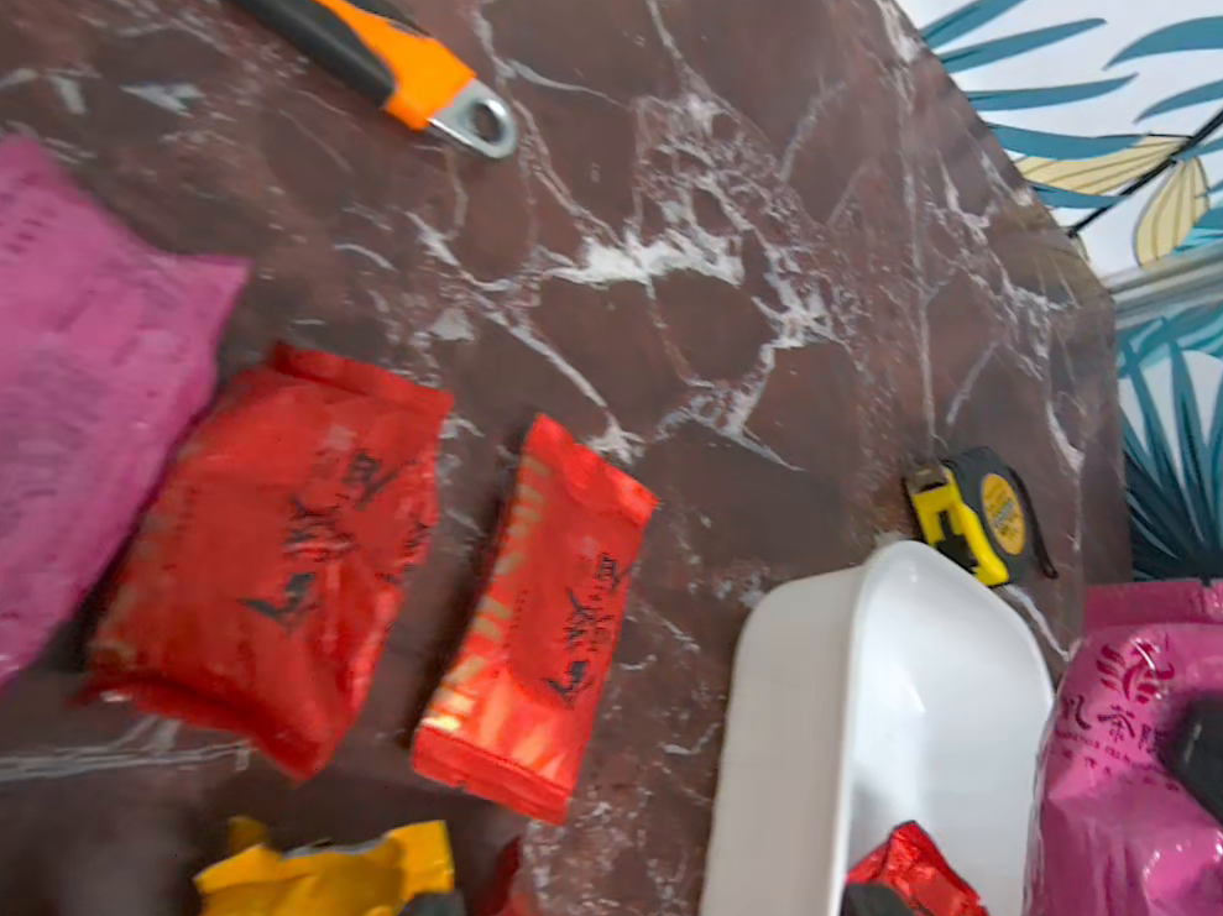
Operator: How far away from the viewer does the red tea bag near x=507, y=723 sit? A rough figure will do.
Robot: 24 cm
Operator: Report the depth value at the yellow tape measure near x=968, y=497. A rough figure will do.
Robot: 42 cm
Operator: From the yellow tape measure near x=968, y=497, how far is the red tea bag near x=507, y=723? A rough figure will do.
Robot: 28 cm
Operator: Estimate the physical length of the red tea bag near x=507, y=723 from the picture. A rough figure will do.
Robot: 10 cm
